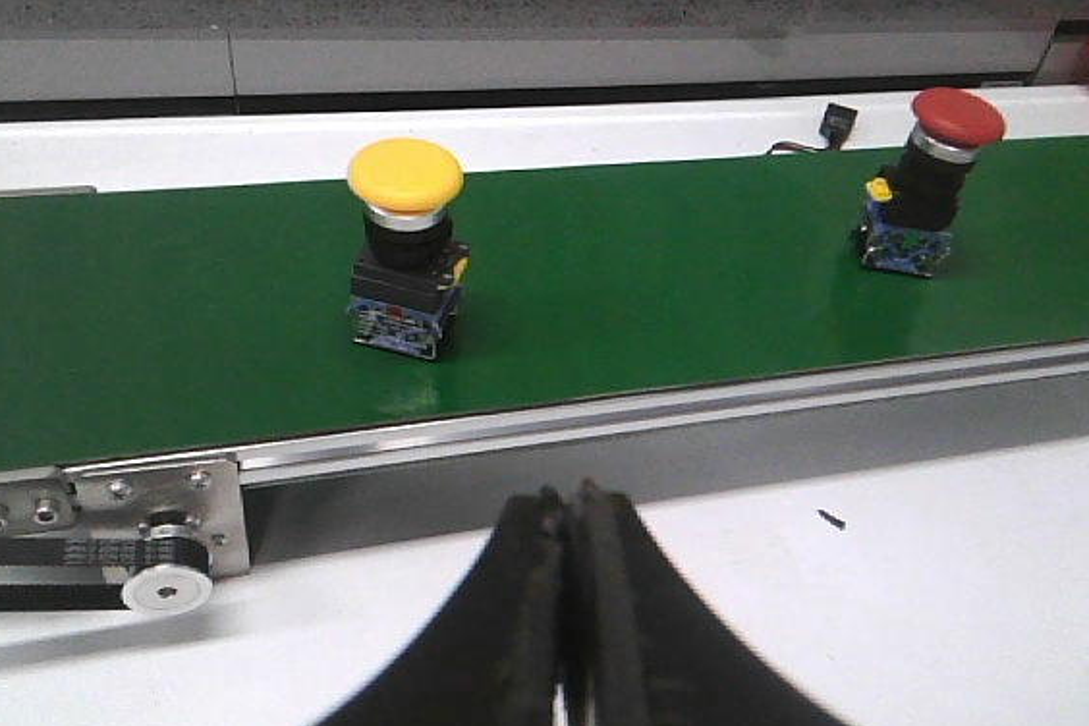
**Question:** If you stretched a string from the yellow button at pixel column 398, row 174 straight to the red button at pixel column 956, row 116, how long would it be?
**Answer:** 22.4 centimetres

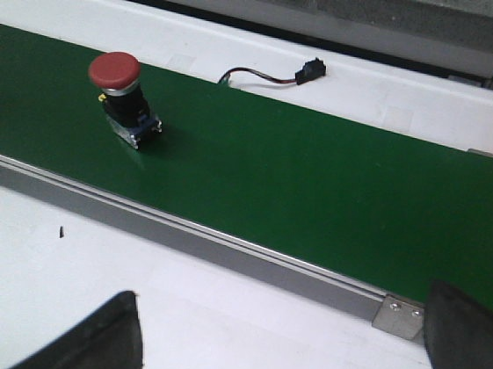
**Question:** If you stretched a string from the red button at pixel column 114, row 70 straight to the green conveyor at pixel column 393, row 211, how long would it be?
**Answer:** 23.8 centimetres

